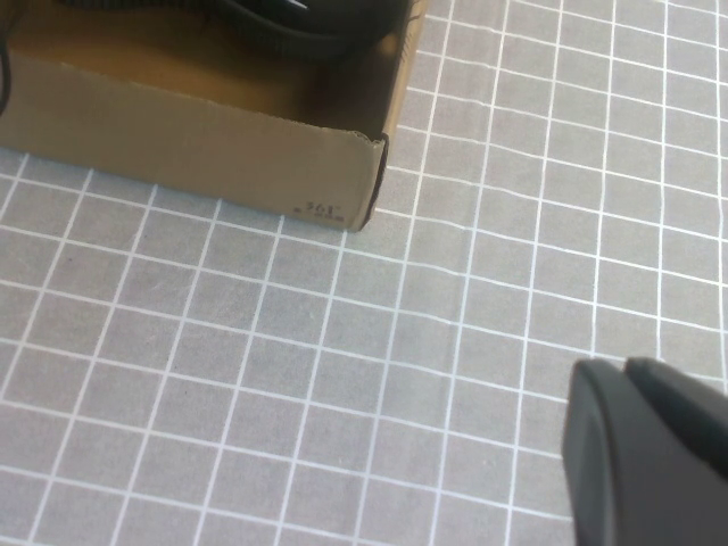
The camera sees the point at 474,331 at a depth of 488 millimetres.
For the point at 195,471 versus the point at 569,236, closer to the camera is the point at 195,471.
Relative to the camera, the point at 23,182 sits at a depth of 496 millimetres.
